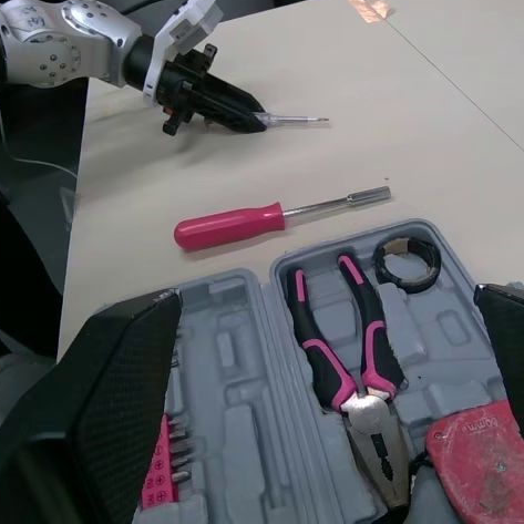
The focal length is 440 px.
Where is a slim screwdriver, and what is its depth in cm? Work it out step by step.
Location: (226, 227)
Opposite edges: (174, 238), (390, 192)
Size in the image = √((390 − 174)² + (238 − 192)²) = 221 px
Actual size ≈ 17.4 cm
Depth = focal length × actual size ÷ size in the image = 440 × 17.4 ÷ 221 = 34.6 cm
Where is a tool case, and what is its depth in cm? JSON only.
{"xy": [274, 458], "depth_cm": 22.5}
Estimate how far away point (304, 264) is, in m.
0.305
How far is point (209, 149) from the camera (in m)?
0.435
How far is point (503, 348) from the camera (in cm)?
9.2
